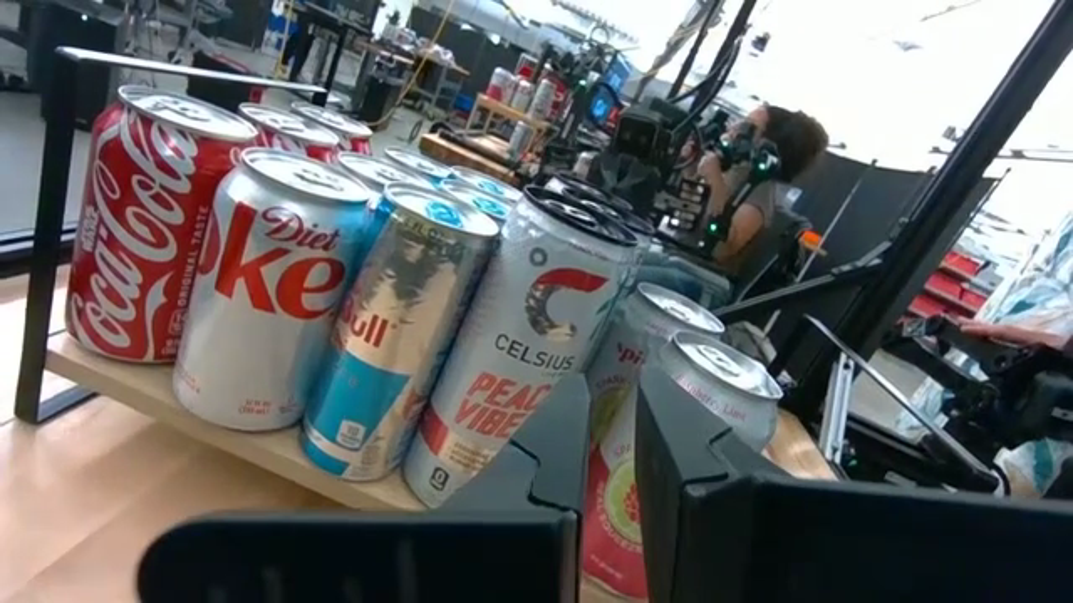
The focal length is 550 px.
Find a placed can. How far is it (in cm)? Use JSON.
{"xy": [170, 141], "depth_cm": 22.5}
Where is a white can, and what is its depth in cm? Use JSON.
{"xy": [658, 312], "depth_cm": 26.3}
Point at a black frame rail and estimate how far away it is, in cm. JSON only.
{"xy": [36, 409], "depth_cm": 26.3}
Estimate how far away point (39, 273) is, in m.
0.240
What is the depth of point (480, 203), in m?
0.280
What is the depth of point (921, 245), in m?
0.682
